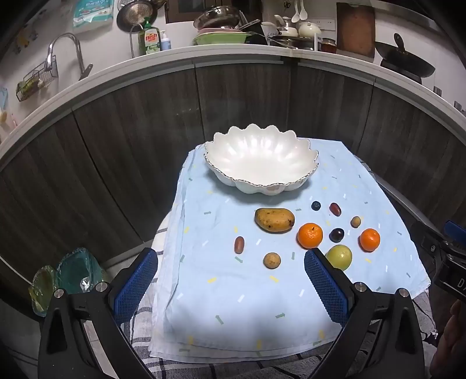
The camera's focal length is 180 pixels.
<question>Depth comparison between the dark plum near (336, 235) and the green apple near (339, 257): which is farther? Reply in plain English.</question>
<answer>It's the dark plum.</answer>
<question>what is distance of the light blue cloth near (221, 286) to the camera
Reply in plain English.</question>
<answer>10.1 inches from the camera.</answer>
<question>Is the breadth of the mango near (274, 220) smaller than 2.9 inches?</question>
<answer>yes</answer>
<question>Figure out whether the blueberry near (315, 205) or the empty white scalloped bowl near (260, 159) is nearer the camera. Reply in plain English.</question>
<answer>That would be the blueberry.</answer>
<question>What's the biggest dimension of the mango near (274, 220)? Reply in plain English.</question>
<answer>2.9 inches.</answer>
